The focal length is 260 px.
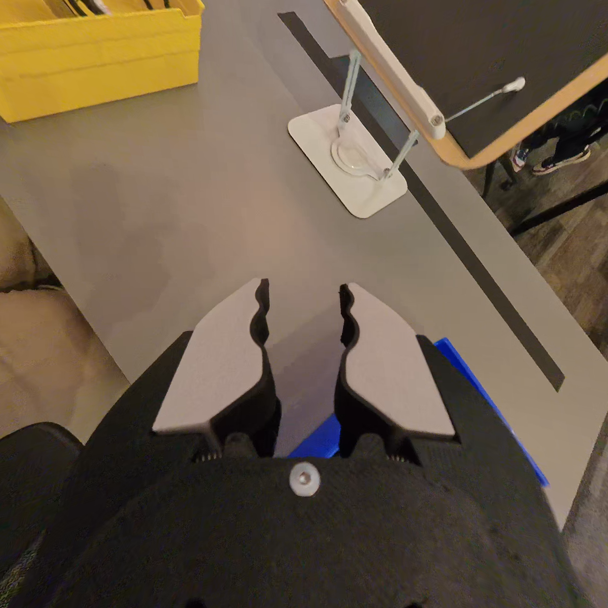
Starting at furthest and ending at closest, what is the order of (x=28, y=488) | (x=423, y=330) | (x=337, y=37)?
(x=337, y=37)
(x=423, y=330)
(x=28, y=488)

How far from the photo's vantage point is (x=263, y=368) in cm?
7.7

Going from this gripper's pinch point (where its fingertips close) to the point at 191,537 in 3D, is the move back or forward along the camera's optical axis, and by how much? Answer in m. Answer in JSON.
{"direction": "back", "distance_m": 0.101}

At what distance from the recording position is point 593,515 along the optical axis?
132.1cm

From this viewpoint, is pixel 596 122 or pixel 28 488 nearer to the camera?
pixel 28 488

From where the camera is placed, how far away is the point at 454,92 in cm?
30.6

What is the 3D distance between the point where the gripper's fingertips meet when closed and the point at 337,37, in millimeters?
741

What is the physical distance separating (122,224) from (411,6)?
444 millimetres

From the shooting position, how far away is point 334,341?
0.38 meters

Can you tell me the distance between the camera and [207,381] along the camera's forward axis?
0.07 metres

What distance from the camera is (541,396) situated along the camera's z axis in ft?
1.58

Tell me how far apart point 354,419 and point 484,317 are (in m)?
0.54

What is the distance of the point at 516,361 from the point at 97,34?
2.603ft

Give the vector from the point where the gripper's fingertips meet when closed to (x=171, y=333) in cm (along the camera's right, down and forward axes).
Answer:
(-16.4, 4.7, 17.3)

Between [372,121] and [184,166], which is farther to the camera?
[372,121]

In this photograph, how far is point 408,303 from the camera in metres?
0.45

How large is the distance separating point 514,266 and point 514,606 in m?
0.69

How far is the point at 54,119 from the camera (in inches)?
13.39

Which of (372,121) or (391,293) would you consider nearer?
(391,293)

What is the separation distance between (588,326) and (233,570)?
8.514 feet

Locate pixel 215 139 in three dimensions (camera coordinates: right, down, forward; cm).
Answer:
(-14.2, -26.5, 41.0)

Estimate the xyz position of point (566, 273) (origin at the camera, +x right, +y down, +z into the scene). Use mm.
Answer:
(1882, -221, 1830)

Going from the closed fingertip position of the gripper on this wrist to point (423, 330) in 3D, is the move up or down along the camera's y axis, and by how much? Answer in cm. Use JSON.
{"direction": "down", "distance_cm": 5.6}

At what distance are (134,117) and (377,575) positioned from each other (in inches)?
20.92

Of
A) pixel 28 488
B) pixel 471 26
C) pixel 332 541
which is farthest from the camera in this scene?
pixel 471 26

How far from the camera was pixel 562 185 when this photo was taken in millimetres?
2144

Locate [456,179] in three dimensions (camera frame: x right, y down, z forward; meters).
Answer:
(0.348, -0.284, 0.581)
